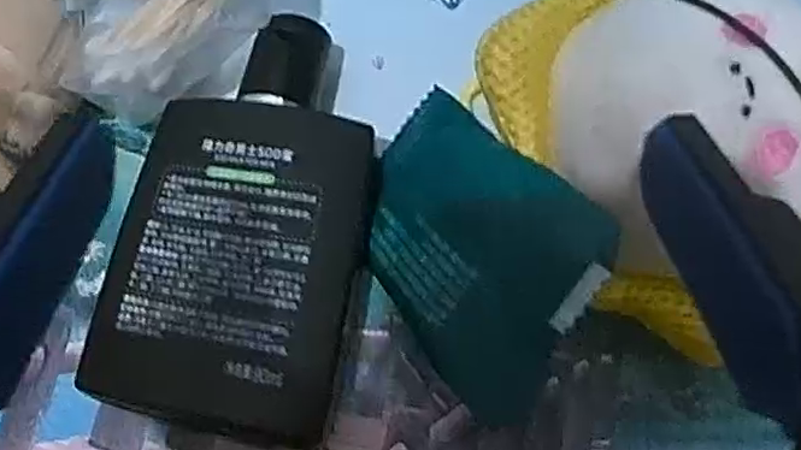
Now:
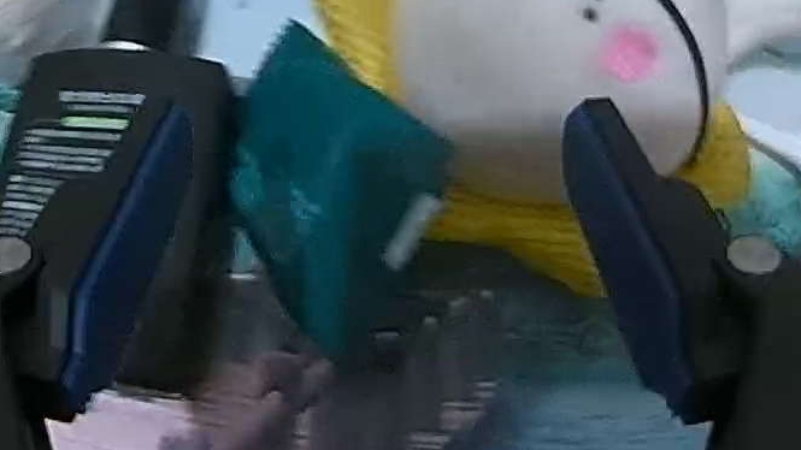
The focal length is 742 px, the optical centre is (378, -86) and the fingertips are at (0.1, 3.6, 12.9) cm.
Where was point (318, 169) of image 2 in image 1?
[477, 235]
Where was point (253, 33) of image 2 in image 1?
[395, 96]
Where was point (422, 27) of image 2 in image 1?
[583, 108]
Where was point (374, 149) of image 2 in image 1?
[541, 221]
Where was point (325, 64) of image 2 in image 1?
[482, 135]
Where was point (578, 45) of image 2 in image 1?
[735, 138]
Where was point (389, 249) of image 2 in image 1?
[557, 315]
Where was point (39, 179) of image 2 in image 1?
[177, 227]
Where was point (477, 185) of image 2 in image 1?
[625, 260]
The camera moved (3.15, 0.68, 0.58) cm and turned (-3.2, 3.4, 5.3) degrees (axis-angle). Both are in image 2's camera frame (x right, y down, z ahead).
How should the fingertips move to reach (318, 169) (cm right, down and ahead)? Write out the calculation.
Same point in image 1: (477, 235)
Lens distortion: too large to triangulate
Depth: about 14.4 cm
Right of the camera: about -1.2 cm
Down from the camera: about 5.2 cm
From the fingertips = (right, down, depth) - fingertips = (-1.2, 5.2, 14.4) - (0.1, 3.6, 12.9) = (-1.3, 1.6, 1.5) cm
Between the fingers? no
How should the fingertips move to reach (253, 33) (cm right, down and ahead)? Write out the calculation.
Same point in image 1: (395, 96)
Lens distortion: small
Corrected for the turn = (395, 96) rotated by (3.2, -3.4, -5.3) degrees = (366, 52)
Shift in x = 366 - 253 = 113 px
Pixels from centre = 366 - 378 = -12 px
Depth = (focal length * move right - pixels from centre * move ahead) / shift = (742 * 3.15 - (-12) * 0.58) / 113 = (2337.3 - (-6.96)) / 113 = 2344.26 / 113 = 20.7 cm
Right of the camera = (x - centre x) * depth / focal length = (253 - 378) * 20.7 / 742 = -3.5 cm
Down from the camera = (y - centre y) * depth / focal length = (33 - (-86)) * 20.7 / 742 = 3.3 cm
From the fingertips = (right, down, depth) - fingertips = (-3.5, 3.3, 20.7) - (0.1, 3.6, 12.9) = (-3.6, -0.3, 7.8) cm
Between the fingers? no
